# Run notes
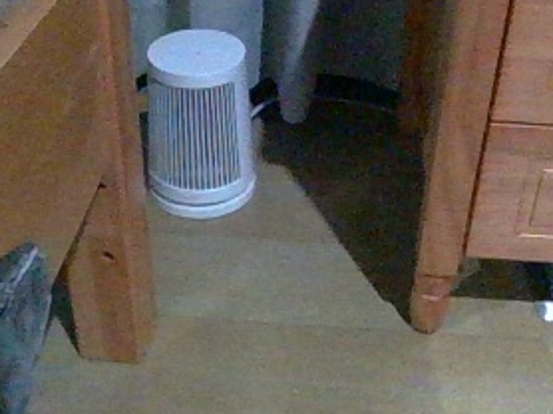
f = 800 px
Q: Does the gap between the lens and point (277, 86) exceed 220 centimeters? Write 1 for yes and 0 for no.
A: 0
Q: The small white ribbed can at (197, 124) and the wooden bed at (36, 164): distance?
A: Approximately 44.0 centimeters.
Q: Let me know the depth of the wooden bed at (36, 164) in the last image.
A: Approximately 44.0 centimeters.
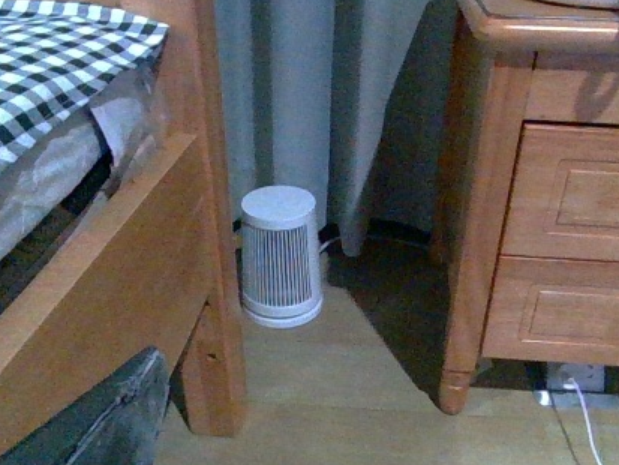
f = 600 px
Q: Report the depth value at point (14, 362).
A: Approximately 27.4 centimeters.
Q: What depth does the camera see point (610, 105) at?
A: Approximately 51.7 centimeters.
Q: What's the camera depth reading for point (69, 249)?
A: Approximately 35.6 centimeters.
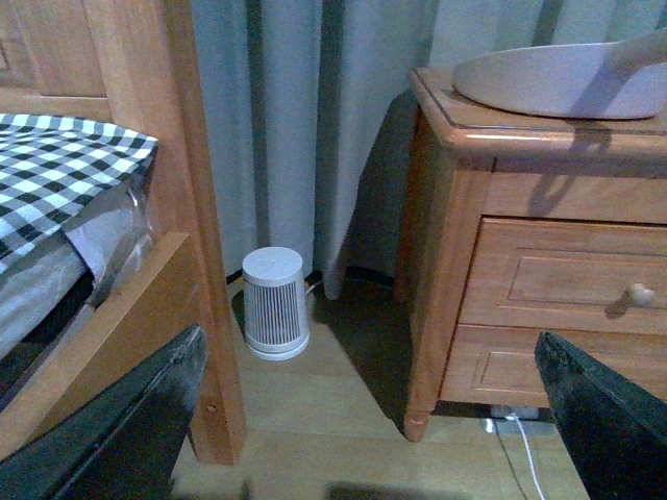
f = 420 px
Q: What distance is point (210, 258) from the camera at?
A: Approximately 45.2 centimeters.
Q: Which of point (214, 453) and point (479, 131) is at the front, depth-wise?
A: Point (479, 131).
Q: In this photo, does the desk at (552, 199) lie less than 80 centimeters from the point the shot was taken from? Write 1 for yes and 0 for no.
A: 1
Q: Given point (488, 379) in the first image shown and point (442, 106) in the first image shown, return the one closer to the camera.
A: Point (442, 106) in the first image shown.
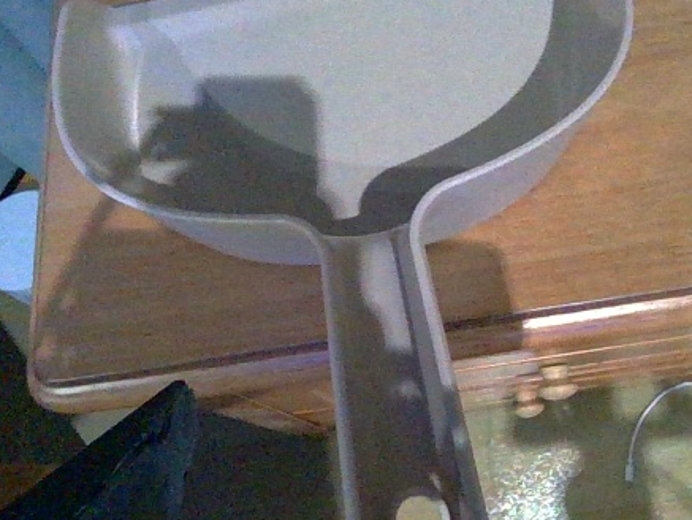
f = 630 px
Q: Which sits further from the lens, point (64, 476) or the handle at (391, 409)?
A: The handle at (391, 409).
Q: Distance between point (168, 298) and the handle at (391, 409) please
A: Approximately 13.0 centimeters.
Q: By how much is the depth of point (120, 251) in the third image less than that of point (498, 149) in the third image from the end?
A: 23.2 centimeters.
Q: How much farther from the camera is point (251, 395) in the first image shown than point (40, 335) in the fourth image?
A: 49.0 centimeters.
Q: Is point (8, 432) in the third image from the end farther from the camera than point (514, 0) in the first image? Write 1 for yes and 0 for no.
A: 0
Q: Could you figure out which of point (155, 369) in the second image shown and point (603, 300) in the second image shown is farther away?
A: Point (603, 300) in the second image shown.
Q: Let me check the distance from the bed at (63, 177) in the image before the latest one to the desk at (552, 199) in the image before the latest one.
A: Approximately 41.7 centimeters.
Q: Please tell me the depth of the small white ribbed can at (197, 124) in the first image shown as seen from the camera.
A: Approximately 87.2 centimeters.
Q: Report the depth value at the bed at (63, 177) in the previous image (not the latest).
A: Approximately 27.9 centimeters.
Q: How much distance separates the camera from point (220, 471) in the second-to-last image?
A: Approximately 62.2 centimeters.
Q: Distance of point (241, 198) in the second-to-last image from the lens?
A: Approximately 86.4 centimeters.
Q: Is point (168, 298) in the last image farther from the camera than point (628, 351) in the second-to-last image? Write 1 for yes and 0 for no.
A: 0
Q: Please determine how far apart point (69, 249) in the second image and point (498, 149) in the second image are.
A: Approximately 38.3 centimeters.
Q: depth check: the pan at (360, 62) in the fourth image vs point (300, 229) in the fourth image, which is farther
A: The pan at (360, 62) in the fourth image.
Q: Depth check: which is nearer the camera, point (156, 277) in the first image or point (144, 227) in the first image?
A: Point (144, 227) in the first image.
